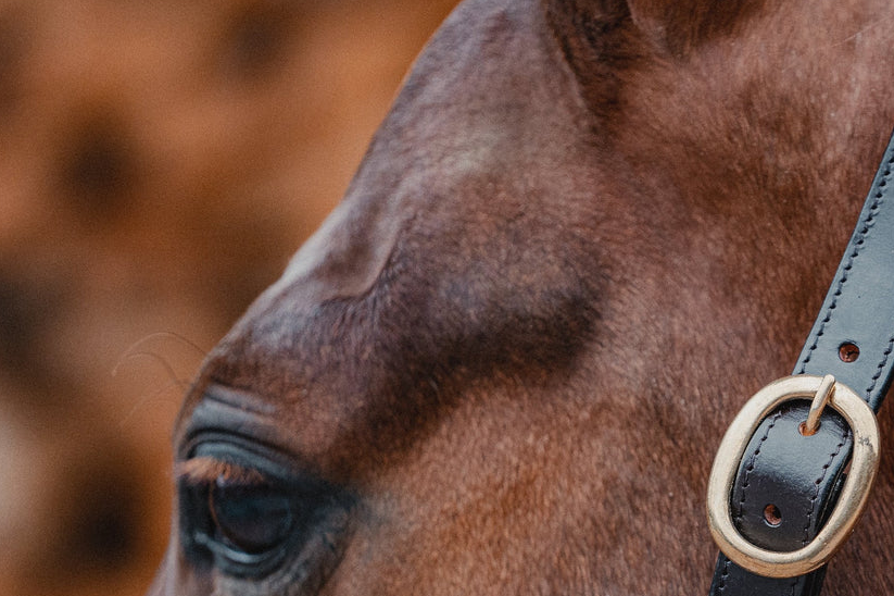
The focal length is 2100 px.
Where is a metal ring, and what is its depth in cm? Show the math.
Location: (840, 508)
Opposite edges: (746, 568), (840, 382)
Size in the image = √((840 - 746)² + (568 - 382)²) = 208 px
True size ≈ 5.3 cm
Depth = focal length × true size / size in the image = 2100 × 5.3 / 208 = 53.5 cm
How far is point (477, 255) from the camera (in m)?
0.60
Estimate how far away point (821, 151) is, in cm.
56.2
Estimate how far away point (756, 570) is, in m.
0.54
